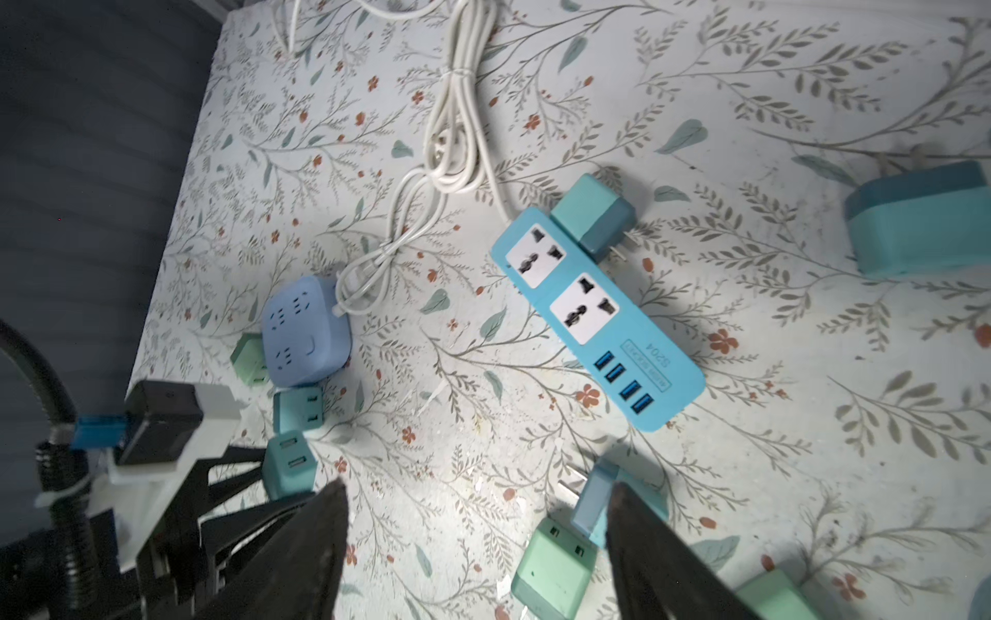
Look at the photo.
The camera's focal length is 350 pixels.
Question: Reading the photo row by row from the top, which of the blue power strip or the teal plug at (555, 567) would you reach first?
Answer: the blue power strip

Question: If fog creeps into the image from the bottom edge, which of the blue power strip or the teal plug is swallowed first?
Answer: the teal plug

